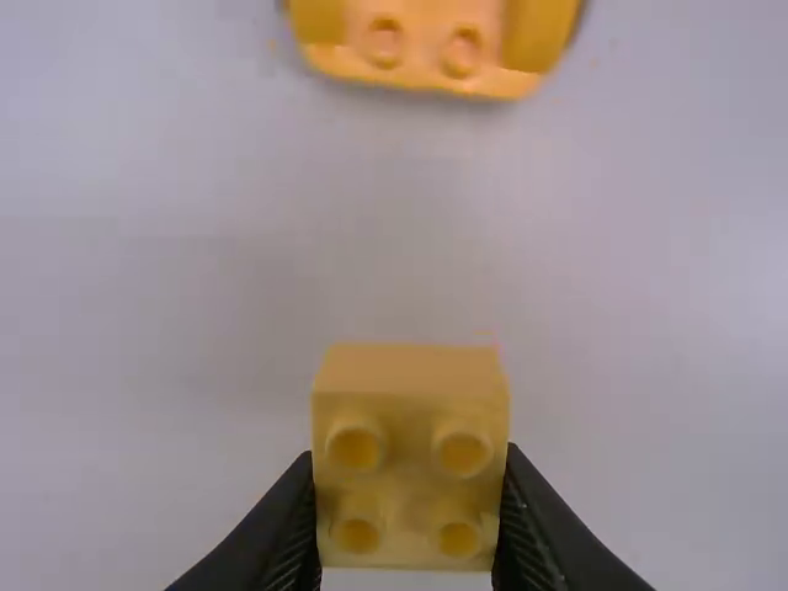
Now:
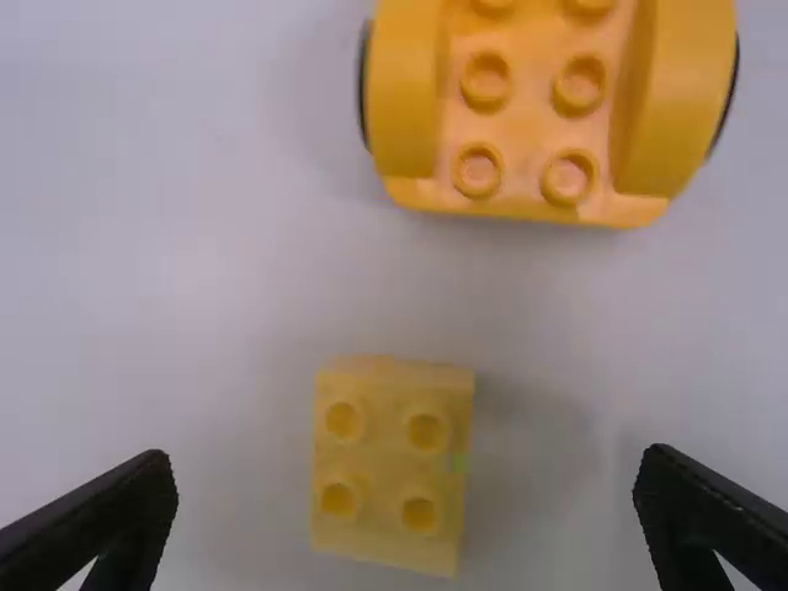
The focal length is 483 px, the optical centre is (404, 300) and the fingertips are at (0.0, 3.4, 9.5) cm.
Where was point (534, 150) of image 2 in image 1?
[434, 23]
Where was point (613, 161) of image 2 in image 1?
[502, 36]
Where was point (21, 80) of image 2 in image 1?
out of view
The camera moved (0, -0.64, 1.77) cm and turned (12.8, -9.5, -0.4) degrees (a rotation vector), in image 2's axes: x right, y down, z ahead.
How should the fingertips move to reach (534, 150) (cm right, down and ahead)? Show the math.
Match in image 1: (434, 23)
Lens distortion: small, but the shift is too small to rely on once the turn is undone
Depth by eye ≈ 8.4 cm
Right of the camera = (x − centre x) × depth ÷ focal length = (534 − 404) × 8.4 ÷ 483 = 2.3 cm
Down from the camera = (y − centre y) × depth ÷ focal length = (150 − 300) × 8.4 ÷ 483 = -2.6 cm
Offset = (right, down, depth) − fingertips = (2.3, -2.6, 8.4) − (0.0, 3.4, 9.5) = (2.3, -6.0, -1.1) cm
Between the fingers? no
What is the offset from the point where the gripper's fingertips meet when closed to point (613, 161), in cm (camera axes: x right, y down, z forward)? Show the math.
Match in image 1: (502, 36)
Lens distortion: small
Corrected for the turn = (502, 36) rotated by (-12.8, 9.5, 0.4) degrees = (578, 155)
Disparity in x = 578 − 613 = -35 px
Pixels from centre = 578 − 404 = 174 px
Depth = (focal length × move right − pixels from centre × move ahead) ÷ disparity = (483 × 0 − 174 × 1.77) ÷ (-35) = (0 − 307.98) ÷ (-35) = -307.98 ÷ (-35) = 8.8 cm
Right of the camera = (x − centre x) × depth ÷ focal length = (613 − 404) × 8.8 ÷ 483 = 3.8 cm
Down from the camera = (y − centre y) × depth ÷ focal length = (161 − 300) × 8.8 ÷ 483 = -2.5 cm
Offset = (right, down, depth) − fingertips = (3.8, -2.5, 8.8) − (0.0, 3.4, 9.5) = (3.8, -5.9, -0.7) cm
Between the fingers? no
